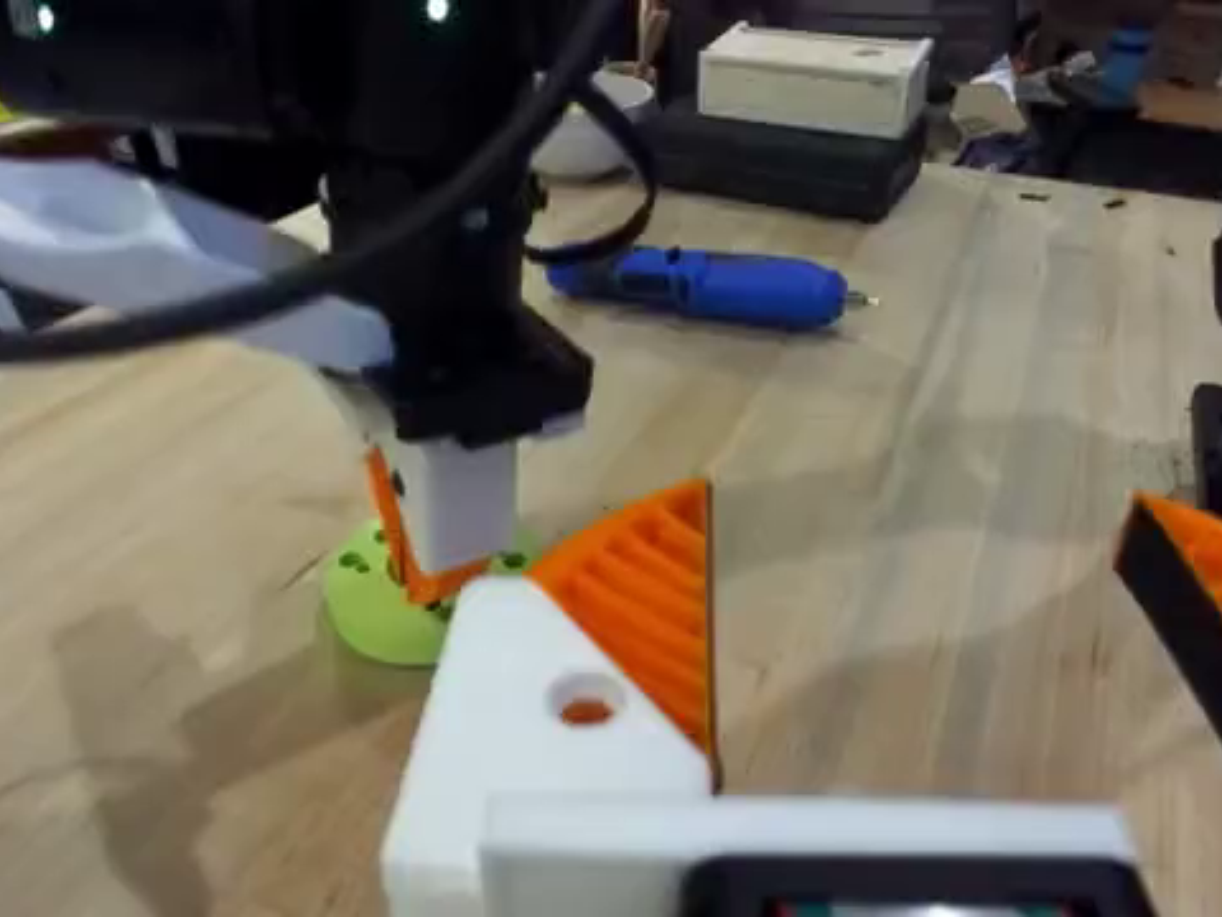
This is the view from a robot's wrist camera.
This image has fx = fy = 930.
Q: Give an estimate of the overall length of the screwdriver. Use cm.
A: Best guess, 23.0 centimetres.
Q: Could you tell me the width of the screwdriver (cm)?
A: Maybe 4.1 centimetres.
